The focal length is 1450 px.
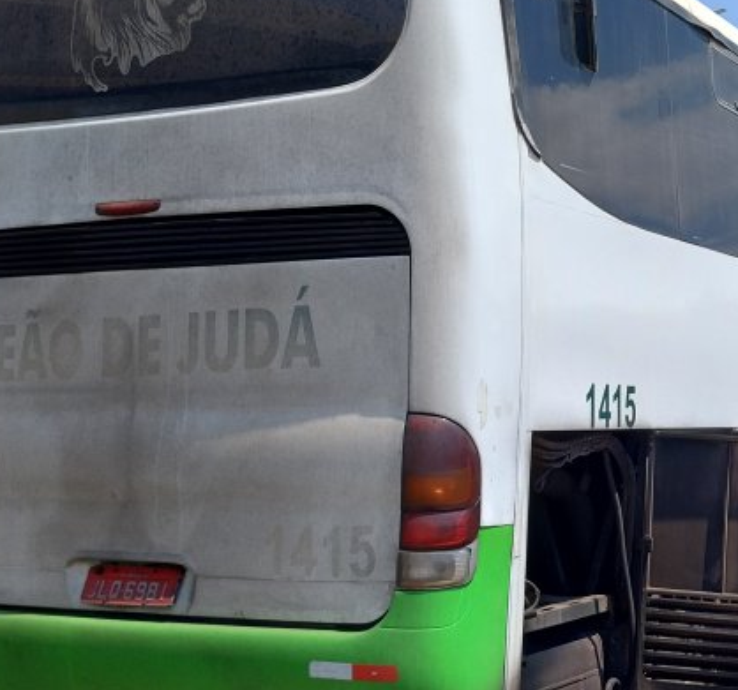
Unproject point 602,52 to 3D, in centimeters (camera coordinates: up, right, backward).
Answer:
(124, 99, -614)

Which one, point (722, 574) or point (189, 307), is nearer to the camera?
point (189, 307)

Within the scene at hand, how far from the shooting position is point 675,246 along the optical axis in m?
6.69

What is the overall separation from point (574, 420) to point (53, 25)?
2595mm

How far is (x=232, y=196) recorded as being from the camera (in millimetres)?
5342

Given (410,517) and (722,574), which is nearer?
(410,517)

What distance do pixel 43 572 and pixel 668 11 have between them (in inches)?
152

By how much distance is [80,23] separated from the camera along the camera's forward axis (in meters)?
5.86

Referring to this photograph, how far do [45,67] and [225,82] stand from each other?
0.88 m

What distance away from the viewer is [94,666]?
5.41 metres

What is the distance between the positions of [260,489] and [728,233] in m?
3.35

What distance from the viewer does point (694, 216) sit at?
7006 millimetres

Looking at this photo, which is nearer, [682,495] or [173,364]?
[173,364]

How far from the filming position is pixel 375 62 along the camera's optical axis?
17.0ft

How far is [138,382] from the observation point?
547 cm

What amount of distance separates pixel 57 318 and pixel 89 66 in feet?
3.27

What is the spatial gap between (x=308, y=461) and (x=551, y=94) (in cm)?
175

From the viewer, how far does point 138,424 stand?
17.9 ft

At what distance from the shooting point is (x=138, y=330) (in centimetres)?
549

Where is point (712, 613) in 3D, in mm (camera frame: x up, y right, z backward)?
(-1190, 1522, -6324)

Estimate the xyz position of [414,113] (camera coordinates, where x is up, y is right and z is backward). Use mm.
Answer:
(797, 157, -5060)
